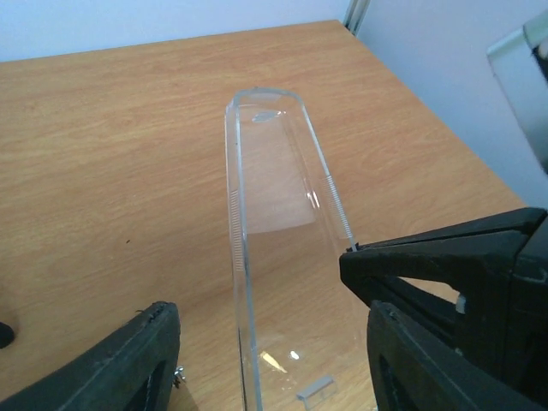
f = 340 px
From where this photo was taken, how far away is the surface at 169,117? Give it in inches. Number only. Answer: 19.1
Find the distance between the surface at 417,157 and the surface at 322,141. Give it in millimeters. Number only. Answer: 157
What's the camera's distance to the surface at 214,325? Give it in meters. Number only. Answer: 0.338
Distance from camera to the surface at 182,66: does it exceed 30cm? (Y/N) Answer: Y
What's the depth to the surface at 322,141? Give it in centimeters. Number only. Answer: 51.3
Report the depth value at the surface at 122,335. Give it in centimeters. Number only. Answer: 7.0
